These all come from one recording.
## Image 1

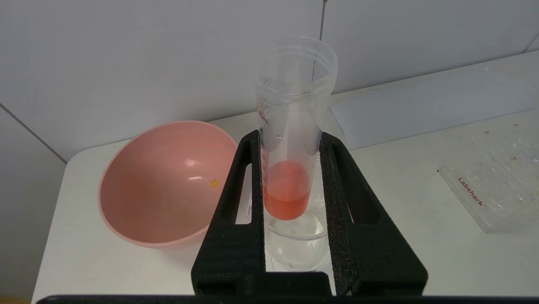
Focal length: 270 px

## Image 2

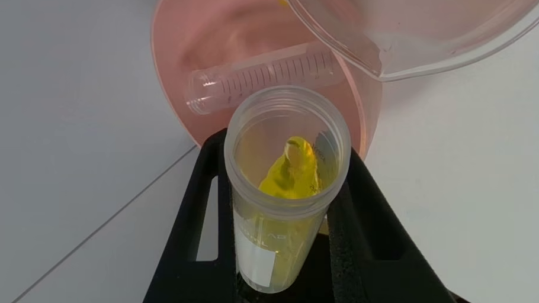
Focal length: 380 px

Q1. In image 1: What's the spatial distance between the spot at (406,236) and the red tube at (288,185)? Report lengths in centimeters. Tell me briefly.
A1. About 24.0 cm.

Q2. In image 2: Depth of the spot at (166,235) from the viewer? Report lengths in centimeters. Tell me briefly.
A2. Around 48.0 cm.

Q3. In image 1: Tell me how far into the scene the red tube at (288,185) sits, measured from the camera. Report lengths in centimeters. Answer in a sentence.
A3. The depth is 13.0 cm.

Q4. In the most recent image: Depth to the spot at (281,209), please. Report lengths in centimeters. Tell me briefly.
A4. About 9.9 cm.

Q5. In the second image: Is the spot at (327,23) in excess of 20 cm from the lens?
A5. no

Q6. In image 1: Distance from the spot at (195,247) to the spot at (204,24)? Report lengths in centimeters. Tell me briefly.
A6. Roughly 25.6 cm.

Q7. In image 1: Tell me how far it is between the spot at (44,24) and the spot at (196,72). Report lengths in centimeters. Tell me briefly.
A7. Approximately 15.7 cm.

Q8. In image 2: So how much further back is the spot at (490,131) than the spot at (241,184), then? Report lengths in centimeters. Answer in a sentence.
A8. It's 12.8 cm farther away.

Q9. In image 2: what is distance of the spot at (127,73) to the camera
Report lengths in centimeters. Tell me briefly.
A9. 31.7 cm from the camera.

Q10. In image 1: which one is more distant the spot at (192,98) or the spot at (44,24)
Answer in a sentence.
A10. The spot at (192,98) is the more distant one.

